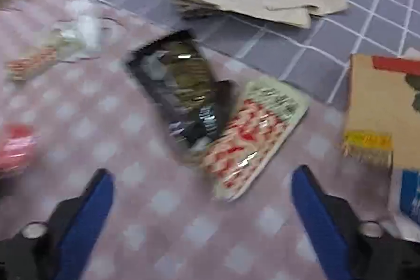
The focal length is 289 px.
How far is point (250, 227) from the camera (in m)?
0.128
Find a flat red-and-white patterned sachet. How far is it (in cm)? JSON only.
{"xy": [254, 135], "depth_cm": 14.7}
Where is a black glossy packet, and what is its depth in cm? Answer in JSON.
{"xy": [185, 83], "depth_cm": 16.8}
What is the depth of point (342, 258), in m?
0.063
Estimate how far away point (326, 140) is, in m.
0.150
